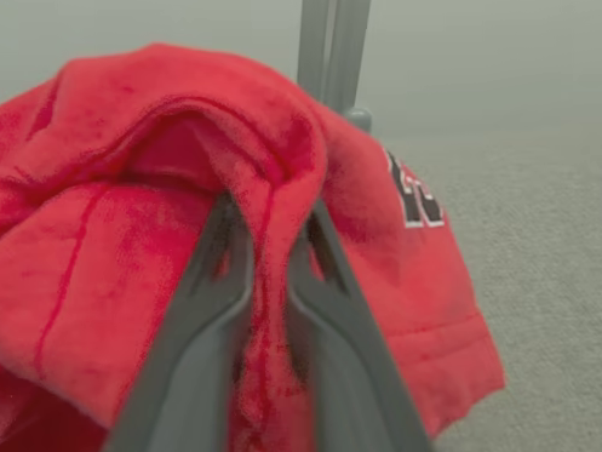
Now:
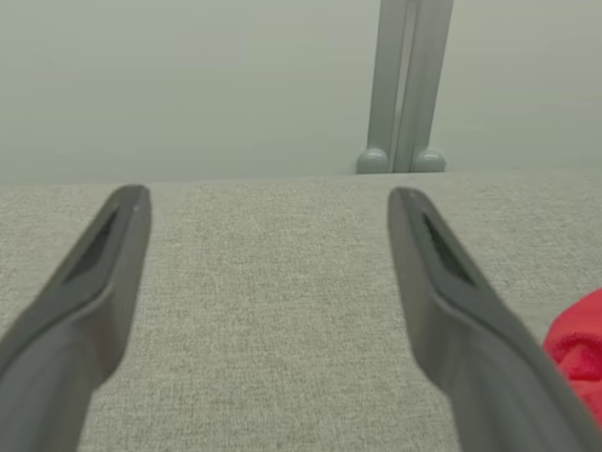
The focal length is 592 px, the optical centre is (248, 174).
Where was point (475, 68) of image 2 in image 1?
[399, 25]
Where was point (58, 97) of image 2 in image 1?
out of view
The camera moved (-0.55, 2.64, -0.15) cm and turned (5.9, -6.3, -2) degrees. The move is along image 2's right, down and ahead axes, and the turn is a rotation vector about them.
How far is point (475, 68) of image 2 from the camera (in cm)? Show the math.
In image 1: (399, 25)
Lens distortion: small
Corrected for the turn = (399, 25) rotated by (-5.9, 6.3, 2) degrees = (471, 91)
Parallax in y = 91 - 68 = 23 px
Pixels from centre = 91 - 174 = -83 px
Depth = (focal length * move down - pixels from centre * move ahead) / parallax = (592 * 2.64 - (-83) * (-0.15)) / 23 = (1562.88 - 12.45) / 23 = 1550.43 / 23 = 67.4 cm
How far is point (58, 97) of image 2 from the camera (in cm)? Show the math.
In image 1: out of view, so can't triangulate
Depth by eye ~ 68.1 cm
